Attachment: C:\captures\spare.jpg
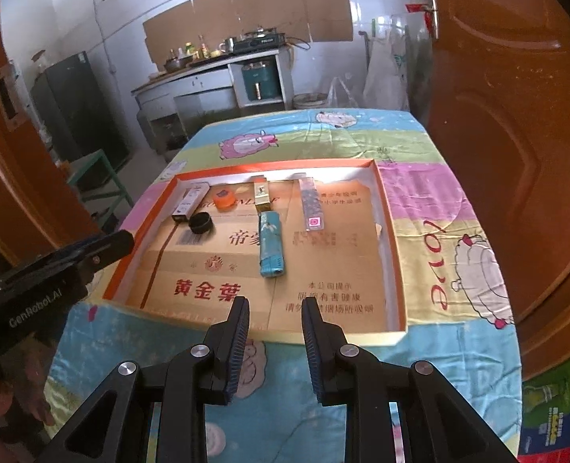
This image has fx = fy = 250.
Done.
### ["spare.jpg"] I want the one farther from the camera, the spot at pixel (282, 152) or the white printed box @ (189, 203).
spot at pixel (282, 152)

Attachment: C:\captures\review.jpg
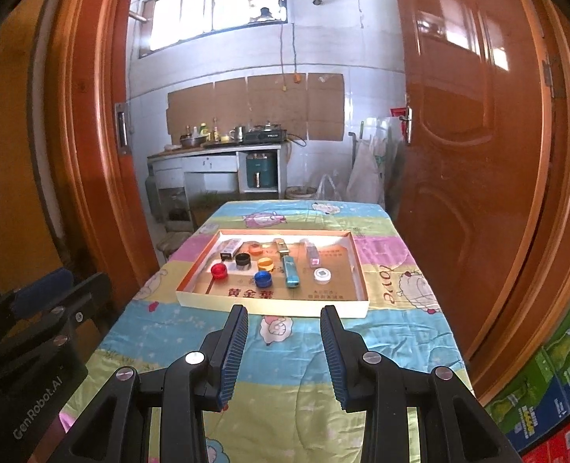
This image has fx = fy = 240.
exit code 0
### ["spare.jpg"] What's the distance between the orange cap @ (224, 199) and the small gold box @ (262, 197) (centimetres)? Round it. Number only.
6

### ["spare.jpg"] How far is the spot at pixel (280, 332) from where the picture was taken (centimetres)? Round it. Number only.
17

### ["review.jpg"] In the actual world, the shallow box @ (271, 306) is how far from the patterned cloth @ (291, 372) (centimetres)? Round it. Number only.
11

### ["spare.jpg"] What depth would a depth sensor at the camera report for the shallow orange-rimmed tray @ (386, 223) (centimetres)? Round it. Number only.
24

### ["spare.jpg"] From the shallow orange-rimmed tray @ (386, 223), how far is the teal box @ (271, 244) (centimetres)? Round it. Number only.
12

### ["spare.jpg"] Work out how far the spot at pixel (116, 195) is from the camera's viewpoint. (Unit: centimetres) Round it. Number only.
146

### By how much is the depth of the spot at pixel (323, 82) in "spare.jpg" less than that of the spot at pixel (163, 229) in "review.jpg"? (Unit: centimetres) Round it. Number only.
55

